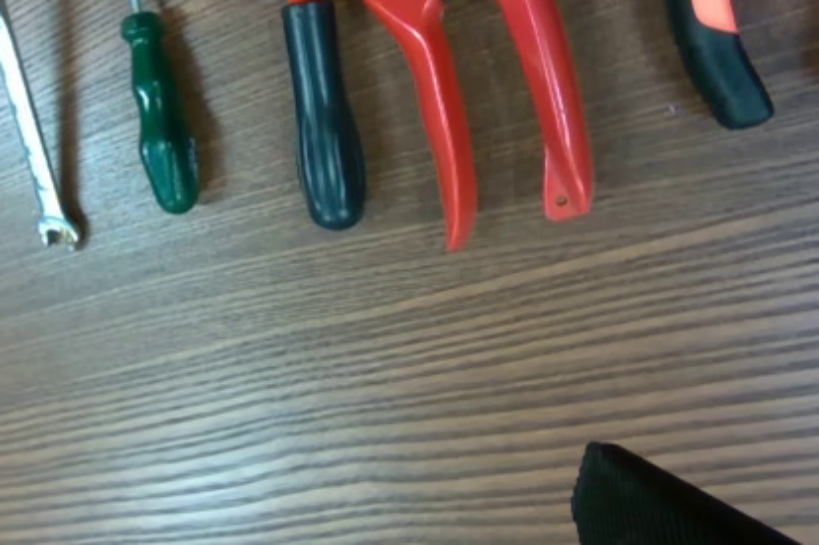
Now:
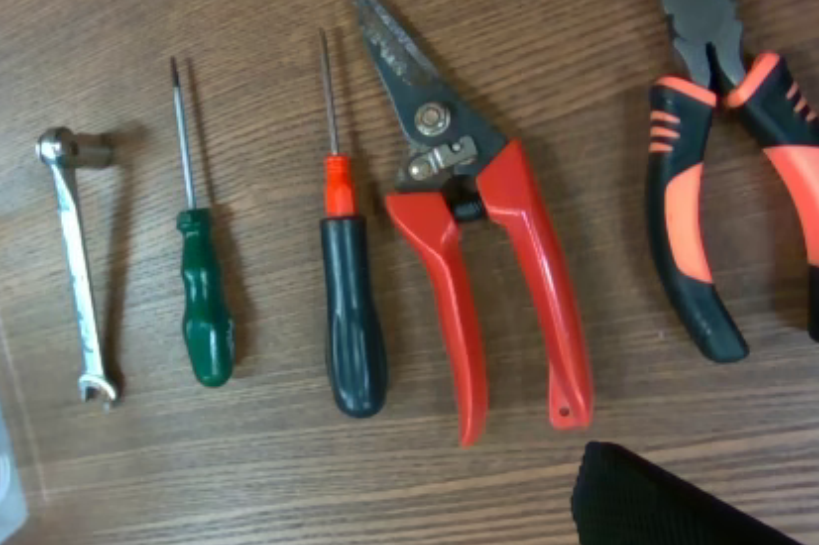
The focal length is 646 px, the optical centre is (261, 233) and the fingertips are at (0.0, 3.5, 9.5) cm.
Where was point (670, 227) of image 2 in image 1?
out of view
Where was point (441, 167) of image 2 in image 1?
out of view
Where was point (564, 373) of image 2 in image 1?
[561, 158]
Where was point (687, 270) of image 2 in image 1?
[707, 20]
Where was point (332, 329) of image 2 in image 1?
[301, 135]
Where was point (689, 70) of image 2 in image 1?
out of view
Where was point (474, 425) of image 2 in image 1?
[462, 227]
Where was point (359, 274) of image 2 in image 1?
[329, 67]
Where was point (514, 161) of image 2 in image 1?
out of view
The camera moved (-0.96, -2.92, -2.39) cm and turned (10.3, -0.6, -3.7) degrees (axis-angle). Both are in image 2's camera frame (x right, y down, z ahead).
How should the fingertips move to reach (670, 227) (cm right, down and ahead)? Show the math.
Same point in image 1: out of view, so can't triangulate
Depth by eye ≈ 19.9 cm
Right of the camera = (x - centre x) × depth / focal length = (670 - 261) × 19.9 / 646 = 12.6 cm
Down from the camera = (y - centre y) × depth / focal length = (227 - 233) × 19.9 / 646 = -0.2 cm
Offset = (right, down, depth) - fingertips = (12.6, -0.2, 19.9) - (0.0, 3.5, 9.5) = (12.6, -3.7, 10.4) cm
Between the fingers? no
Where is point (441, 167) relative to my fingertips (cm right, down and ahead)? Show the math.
Same point in image 1: out of view, so can't triangulate
Depth by eye ≈ 22.9 cm
Right of the camera = (x - centre x) × depth / focal length = (441 - 261) × 22.9 / 646 = 6.4 cm
Down from the camera = (y - centre y) × depth / focal length = (167 - 233) × 22.9 / 646 = -2.3 cm
Offset = (right, down, depth) - fingertips = (6.4, -2.3, 22.9) - (0.0, 3.5, 9.5) = (6.4, -5.8, 13.4) cm
Between the fingers? no
